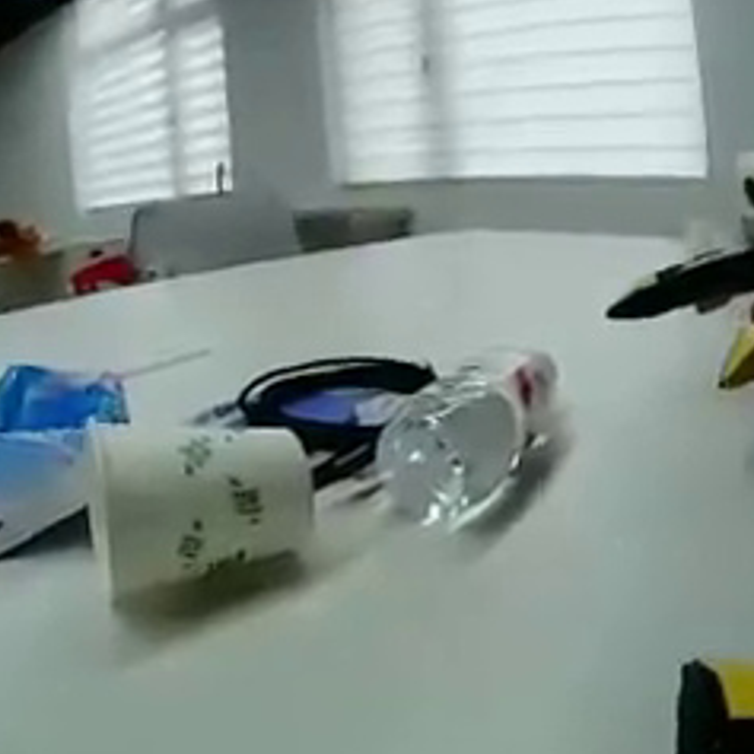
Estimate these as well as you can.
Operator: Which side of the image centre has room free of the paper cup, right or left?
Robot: right
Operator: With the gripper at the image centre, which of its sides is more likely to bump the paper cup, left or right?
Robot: left
